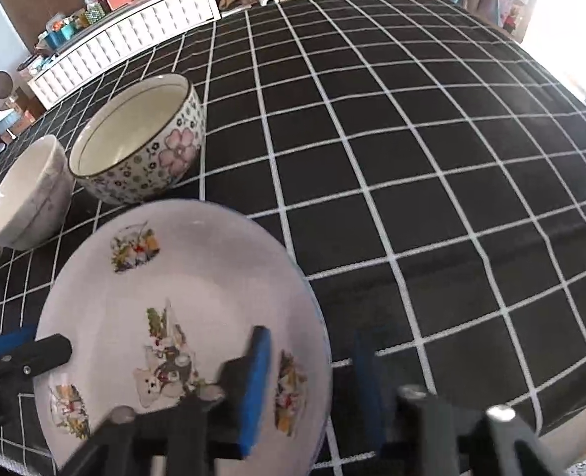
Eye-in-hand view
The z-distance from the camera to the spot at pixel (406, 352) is 127 millimeters.
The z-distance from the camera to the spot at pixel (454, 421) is 58 millimeters.
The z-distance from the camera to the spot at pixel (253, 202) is 186 millimeters.
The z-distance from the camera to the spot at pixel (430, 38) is 262 millimeters.
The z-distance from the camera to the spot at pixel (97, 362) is 143 millimeters.
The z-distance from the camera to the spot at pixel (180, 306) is 153 millimeters.
